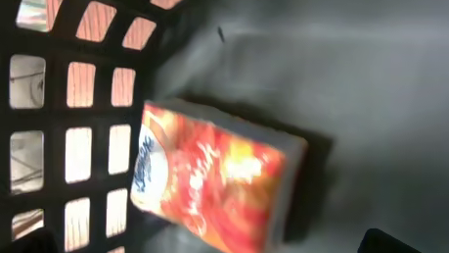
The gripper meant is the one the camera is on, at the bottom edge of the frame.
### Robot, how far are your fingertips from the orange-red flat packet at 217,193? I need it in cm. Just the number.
3.6

